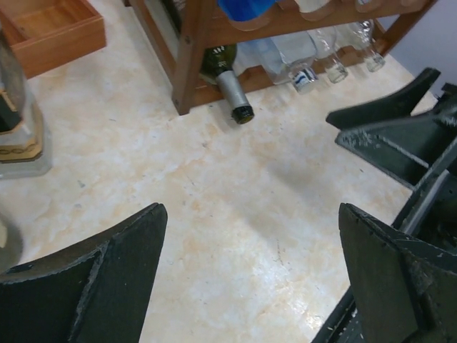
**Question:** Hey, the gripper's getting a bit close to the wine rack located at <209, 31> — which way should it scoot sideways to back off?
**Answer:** Right.

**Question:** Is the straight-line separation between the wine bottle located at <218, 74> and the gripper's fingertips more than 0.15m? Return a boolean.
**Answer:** True

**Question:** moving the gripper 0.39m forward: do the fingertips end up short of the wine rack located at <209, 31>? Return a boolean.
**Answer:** False

